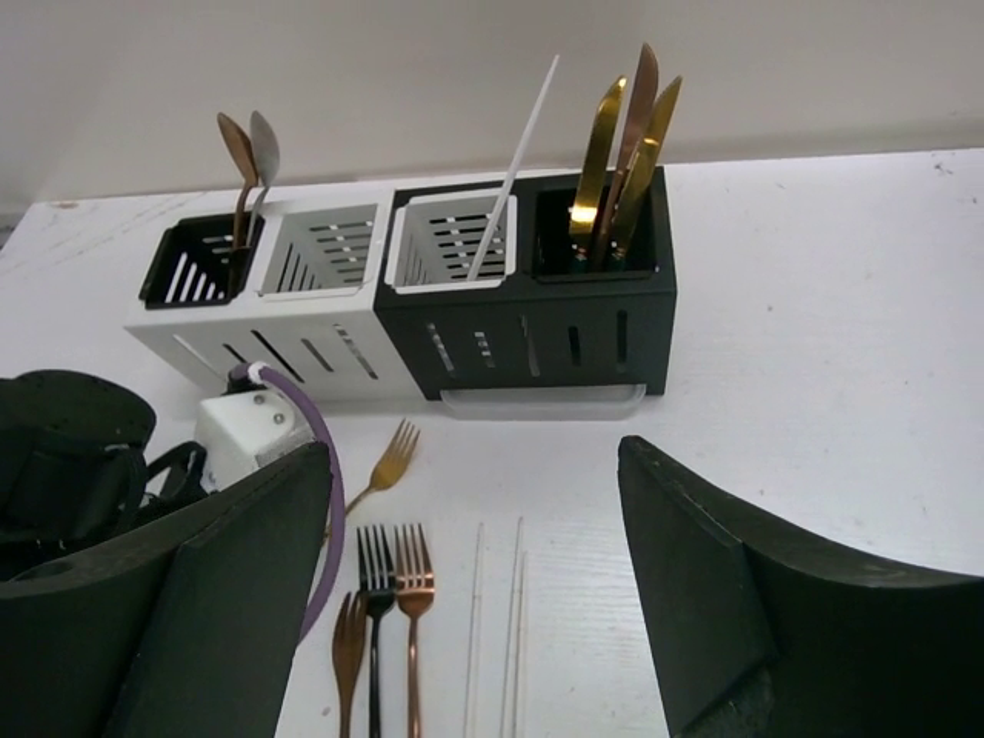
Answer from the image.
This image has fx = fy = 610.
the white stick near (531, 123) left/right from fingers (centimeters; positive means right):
+3
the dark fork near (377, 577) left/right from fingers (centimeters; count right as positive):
-8
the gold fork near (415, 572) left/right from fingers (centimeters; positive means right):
-5
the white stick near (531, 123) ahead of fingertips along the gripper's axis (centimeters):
29
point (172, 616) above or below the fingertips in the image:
below
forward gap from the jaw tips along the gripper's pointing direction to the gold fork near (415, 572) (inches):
3
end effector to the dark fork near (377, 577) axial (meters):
0.08
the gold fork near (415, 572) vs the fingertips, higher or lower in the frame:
lower
